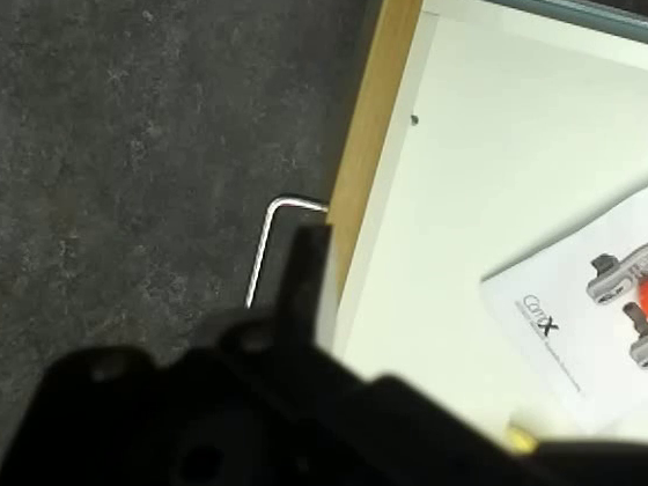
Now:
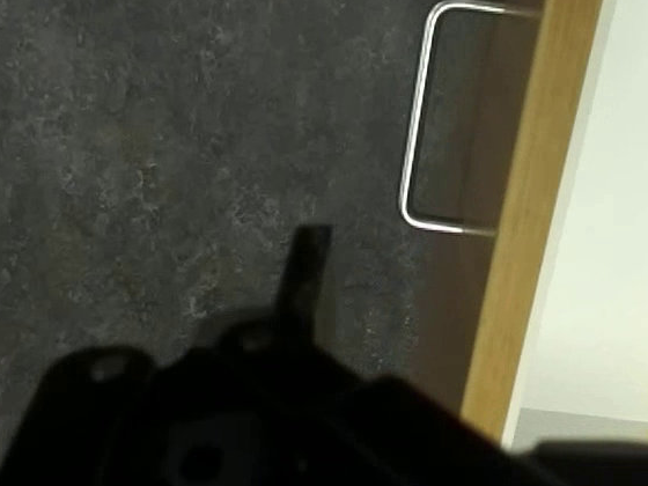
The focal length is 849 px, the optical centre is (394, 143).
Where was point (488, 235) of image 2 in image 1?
hidden
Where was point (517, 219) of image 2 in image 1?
hidden
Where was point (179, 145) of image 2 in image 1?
[103, 221]
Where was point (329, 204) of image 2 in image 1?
[232, 286]
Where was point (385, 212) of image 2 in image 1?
hidden
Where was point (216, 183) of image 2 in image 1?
[133, 258]
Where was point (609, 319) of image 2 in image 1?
hidden
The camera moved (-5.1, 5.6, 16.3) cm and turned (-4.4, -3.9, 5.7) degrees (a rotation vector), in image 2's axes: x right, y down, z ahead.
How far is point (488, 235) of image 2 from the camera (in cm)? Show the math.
In image 1: hidden, so can't triangulate
Depth ≈ 31.7 cm
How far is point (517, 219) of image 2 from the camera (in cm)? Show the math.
In image 1: hidden, so can't triangulate
Depth ≈ 29.9 cm
